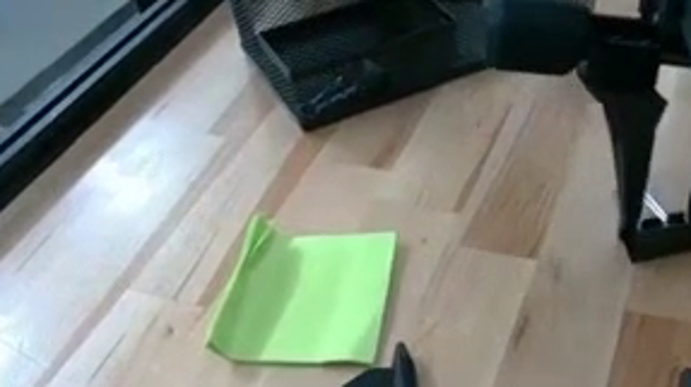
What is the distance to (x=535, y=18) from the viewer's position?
29.7 cm

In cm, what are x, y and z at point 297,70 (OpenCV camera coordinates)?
(-2.5, -6.9, 46.9)

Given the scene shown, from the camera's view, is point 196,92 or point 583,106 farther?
point 196,92

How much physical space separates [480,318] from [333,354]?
65mm

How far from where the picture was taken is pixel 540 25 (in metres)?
0.297

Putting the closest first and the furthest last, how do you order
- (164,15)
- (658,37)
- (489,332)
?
(658,37)
(489,332)
(164,15)

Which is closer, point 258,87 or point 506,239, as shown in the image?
point 506,239

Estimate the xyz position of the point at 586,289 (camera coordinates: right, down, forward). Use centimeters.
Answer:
(10.9, 4.3, 33.9)

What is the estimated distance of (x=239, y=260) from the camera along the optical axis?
37.5 centimetres

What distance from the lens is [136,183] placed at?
1.460 feet

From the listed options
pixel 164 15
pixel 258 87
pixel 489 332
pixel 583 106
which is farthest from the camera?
pixel 164 15

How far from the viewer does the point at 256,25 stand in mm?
490

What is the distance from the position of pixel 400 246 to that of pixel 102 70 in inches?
9.30

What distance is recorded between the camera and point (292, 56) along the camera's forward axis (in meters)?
0.481

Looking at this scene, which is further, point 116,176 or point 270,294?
point 116,176

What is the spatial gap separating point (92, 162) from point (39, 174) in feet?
0.092

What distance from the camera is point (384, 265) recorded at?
36.7 cm

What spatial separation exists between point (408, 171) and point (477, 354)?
130 mm

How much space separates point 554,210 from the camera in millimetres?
382

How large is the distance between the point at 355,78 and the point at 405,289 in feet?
0.510

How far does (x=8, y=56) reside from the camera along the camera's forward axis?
251.6 centimetres

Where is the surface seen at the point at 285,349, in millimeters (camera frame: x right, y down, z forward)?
(-25, 68, 340)

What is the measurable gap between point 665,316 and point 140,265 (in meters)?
0.248
